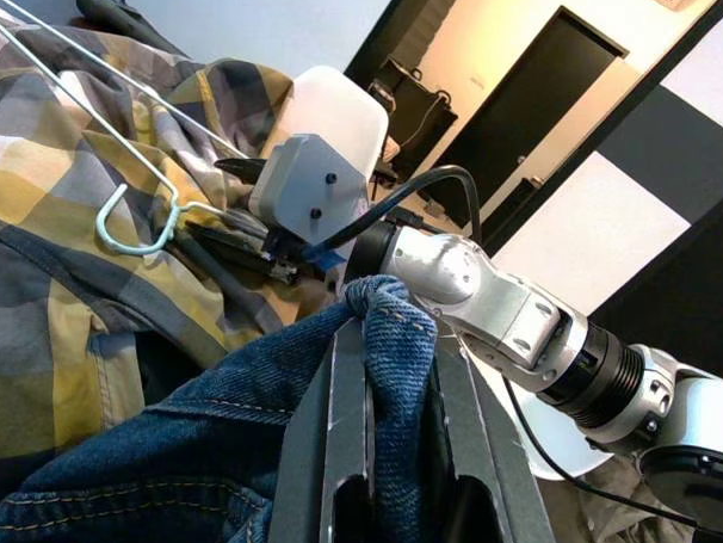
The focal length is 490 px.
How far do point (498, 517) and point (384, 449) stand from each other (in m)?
0.020

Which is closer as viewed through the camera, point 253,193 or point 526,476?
point 526,476

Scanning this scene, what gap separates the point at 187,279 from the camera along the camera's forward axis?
305mm

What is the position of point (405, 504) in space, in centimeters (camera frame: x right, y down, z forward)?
(0.6, 3.5, 7.2)

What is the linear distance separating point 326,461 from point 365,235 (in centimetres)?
23.3

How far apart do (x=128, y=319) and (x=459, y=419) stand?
0.747 ft

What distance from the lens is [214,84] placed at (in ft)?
1.550

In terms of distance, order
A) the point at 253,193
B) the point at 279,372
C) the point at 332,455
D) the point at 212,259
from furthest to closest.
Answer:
1. the point at 212,259
2. the point at 253,193
3. the point at 279,372
4. the point at 332,455

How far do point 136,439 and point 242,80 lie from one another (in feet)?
1.480

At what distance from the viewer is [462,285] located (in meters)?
0.282

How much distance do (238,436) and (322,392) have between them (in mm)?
44

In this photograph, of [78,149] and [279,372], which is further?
[78,149]

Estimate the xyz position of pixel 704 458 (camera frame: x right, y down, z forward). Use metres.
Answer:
(0.182, 0.100, 0.256)

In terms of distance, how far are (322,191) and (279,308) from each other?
124 millimetres

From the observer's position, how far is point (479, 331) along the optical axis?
11.01 inches

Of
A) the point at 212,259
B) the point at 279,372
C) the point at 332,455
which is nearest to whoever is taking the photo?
the point at 332,455

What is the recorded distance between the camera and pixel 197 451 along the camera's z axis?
116 mm

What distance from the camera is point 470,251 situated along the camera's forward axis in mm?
292

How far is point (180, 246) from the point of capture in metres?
0.326

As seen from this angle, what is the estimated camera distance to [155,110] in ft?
1.413

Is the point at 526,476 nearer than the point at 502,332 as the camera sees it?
Yes

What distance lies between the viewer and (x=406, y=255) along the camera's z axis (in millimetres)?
288

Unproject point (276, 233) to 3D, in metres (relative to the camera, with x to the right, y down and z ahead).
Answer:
(-0.044, -0.020, 0.252)
